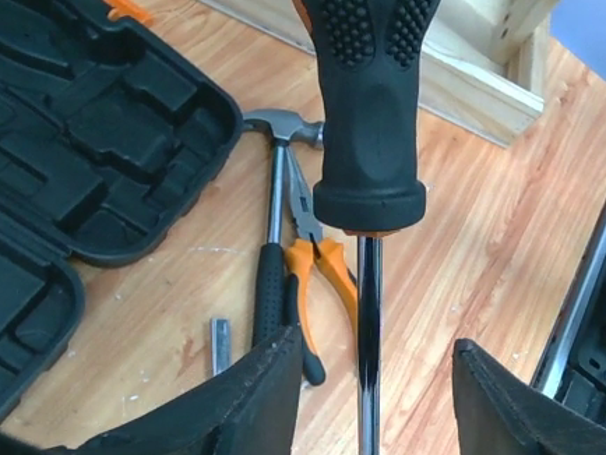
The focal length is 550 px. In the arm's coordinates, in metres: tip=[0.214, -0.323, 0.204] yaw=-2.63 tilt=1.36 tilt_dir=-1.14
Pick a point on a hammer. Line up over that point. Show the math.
Hammer: pixel (286, 127)
Spot straight below the gripper: (251, 448)
Gap right in the image ≈ -0.008 m, after correcting for the viewing angle (in raw pixels, the point is right of the landing spot)
Gap up in the image ≈ 0.214 m
Image right, in the arm's axes = (cos(yaw), sin(yaw)) = (cos(-2.63), sin(-2.63)) = (-0.872, -0.490)
Image up, in the arm's axes = (-sin(yaw), cos(yaw)) = (0.490, -0.872)
Move = gap right × image right + gap up × image up = -0.008 × (-0.872, -0.490) + 0.214 × (0.490, -0.872) = (0.112, -0.183) m
Target = tip + move = (0.214, -0.323) + (0.112, -0.183) = (0.326, -0.506) m
Distance to move = √(0.112² + (-0.183)²) = 0.215 m
Lined up to begin with (within 0.02 m)? 0.215 ≥ 0.02, so no
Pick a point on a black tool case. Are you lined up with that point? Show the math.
Black tool case: pixel (71, 134)
Spot straight below the gripper: (251, 448)
Gap right in the image ≈ -0.131 m
Gap up in the image ≈ 0.157 m
Image right, in the arm's axes = (cos(yaw), sin(yaw)) = (cos(-2.63), sin(-2.63)) = (-0.872, -0.490)
Image up, in the arm's axes = (-sin(yaw), cos(yaw)) = (0.490, -0.872)
Move = gap right × image right + gap up × image up = -0.131 × (-0.872, -0.490) + 0.157 × (0.490, -0.872) = (0.191, -0.073) m
Target = tip + move = (0.214, -0.323) + (0.191, -0.073) = (0.405, -0.396) m
Distance to move = √(0.191² + (-0.073)²) = 0.204 m
Lined up (within 0.02 m)? 0.204 ≥ 0.02, so no
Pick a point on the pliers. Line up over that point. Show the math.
Pliers: pixel (310, 250)
Spot straight below the gripper: (251, 448)
Gap right in the image ≈ 0.018 m
Gap up in the image ≈ 0.122 m
Image right, in the arm's axes = (cos(yaw), sin(yaw)) = (cos(-2.63), sin(-2.63)) = (-0.872, -0.490)
Image up, in the arm's axes = (-sin(yaw), cos(yaw)) = (0.490, -0.872)
Move = gap right × image right + gap up × image up = 0.018 × (-0.872, -0.490) + 0.122 × (0.490, -0.872) = (0.044, -0.115) m
Target = tip + move = (0.214, -0.323) + (0.044, -0.115) = (0.258, -0.438) m
Distance to move = √(0.044² + (-0.115)²) = 0.123 m
Lined up to begin with (within 0.02 m)? 0.123 ≥ 0.02, so no
